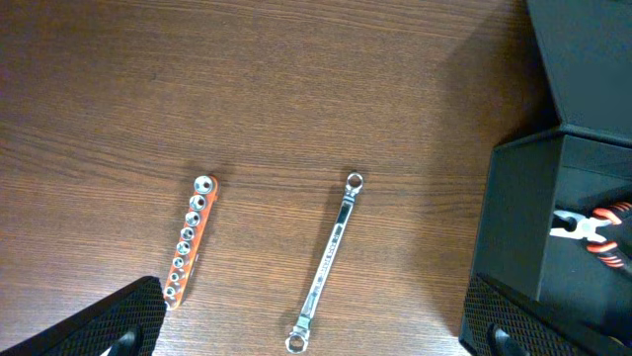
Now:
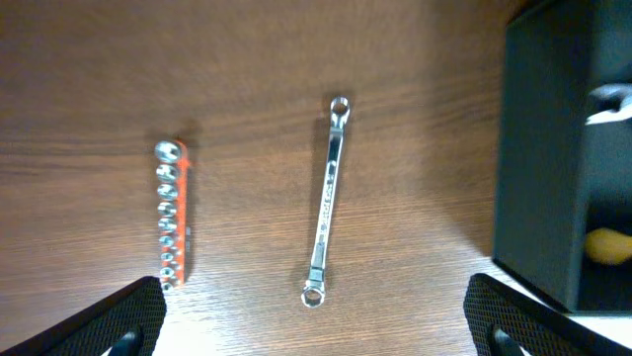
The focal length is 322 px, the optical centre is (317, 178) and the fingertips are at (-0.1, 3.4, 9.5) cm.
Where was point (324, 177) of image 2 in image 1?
[330, 235]
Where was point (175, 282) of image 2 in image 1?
[172, 303]
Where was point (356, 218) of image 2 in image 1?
[349, 277]
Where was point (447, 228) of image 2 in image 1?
[425, 303]
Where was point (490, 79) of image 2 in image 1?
[476, 185]
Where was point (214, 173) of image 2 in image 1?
[235, 211]
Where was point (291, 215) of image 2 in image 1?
[293, 262]
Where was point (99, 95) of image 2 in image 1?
[156, 124]
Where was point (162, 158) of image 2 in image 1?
[197, 189]
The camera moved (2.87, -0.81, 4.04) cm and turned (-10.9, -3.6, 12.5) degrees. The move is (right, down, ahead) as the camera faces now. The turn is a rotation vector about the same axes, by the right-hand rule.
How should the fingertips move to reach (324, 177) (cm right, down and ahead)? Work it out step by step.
Match in image 1: (330, 235)
Lens distortion: small
Corrected for the turn = (330, 235) rotated by (10.9, 3.6, -12.5) degrees = (355, 167)
Disparity in x = 355 - 324 = 31 px
Pixels from centre = 355 - 317 = 38 px
Depth = (focal length * move right - pixels from centre * move ahead) / disparity = (322 * 2.87 - 38 * 4.04) / 31 = (924.14 - 153.52) / 31 = 770.62 / 31 = 24.9 cm
Right of the camera = (x - centre x) * depth / focal length = (324 - 317) * 24.9 / 322 = 0.5 cm
Down from the camera = (y - centre y) * depth / focal length = (177 - 178) * 24.9 / 322 = -0.1 cm
From the fingertips = (right, down, depth) - fingertips = (0.5, -0.1, 24.9) - (-0.1, 3.4, 9.5) = (0.6, -3.5, 15.4) cm
If I closed now, would that point be between the fingertips? no
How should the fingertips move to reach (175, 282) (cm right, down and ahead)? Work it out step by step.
Match in image 1: (172, 303)
Lens distortion: small
Corrected for the turn = (172, 303) rotated by (10.9, 3.6, -12.5) degrees = (225, 259)
Disparity in x = 225 - 175 = 50 px
Pixels from centre = 225 - 317 = -92 px
Depth = (focal length * move right - pixels from centre * move ahead) / disparity = (322 * 2.87 - (-92) * 4.04) / 50 = (924.14 - (-371.68)) / 50 = 1295.82 / 50 = 25.9 cm
Right of the camera = (x - centre x) * depth / focal length = (175 - 317) * 25.9 / 322 = -11.4 cm
Down from the camera = (y - centre y) * depth / focal length = (282 - 178) * 25.9 / 322 = 8.4 cm
From the fingertips = (right, down, depth) - fingertips = (-11.4, 8.4, 25.9) - (-0.1, 3.4, 9.5) = (-11.3, 5.0, 16.4) cm
If I closed now, would that point be between the fingertips? no
